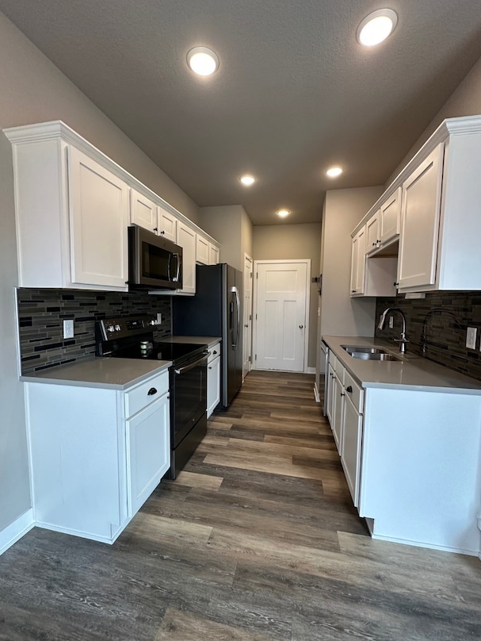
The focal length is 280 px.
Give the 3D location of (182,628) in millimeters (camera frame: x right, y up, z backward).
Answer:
(-245, -1300, -1141)

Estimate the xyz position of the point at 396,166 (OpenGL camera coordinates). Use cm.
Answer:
(167, 165, -300)

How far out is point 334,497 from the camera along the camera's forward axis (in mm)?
1965

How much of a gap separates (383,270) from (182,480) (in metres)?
2.72

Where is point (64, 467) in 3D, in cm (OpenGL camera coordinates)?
(-101, -85, -156)

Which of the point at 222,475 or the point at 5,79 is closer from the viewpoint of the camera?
the point at 5,79

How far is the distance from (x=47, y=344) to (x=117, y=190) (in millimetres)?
1109

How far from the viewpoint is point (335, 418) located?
247cm

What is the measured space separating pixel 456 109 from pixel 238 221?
9.24 feet

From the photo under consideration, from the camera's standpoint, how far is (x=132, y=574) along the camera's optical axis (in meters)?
1.36

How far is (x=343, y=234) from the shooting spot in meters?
3.73

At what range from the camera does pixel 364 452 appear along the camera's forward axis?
162 centimetres

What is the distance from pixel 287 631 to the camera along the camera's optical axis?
3.74ft

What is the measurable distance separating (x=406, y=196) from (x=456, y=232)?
25.7 inches

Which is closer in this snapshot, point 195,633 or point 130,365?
point 195,633

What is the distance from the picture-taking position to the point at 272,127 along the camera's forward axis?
7.67 feet

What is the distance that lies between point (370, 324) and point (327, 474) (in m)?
2.15

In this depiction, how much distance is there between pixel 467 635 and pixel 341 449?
105 centimetres

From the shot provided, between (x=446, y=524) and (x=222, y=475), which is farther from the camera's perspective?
(x=222, y=475)

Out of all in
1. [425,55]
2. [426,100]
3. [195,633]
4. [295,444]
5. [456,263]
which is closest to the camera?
[195,633]

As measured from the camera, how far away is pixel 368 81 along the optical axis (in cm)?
186

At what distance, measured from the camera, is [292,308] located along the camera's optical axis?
17.5ft

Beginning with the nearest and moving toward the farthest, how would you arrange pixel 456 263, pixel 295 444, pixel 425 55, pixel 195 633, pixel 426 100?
pixel 195 633 → pixel 456 263 → pixel 425 55 → pixel 426 100 → pixel 295 444
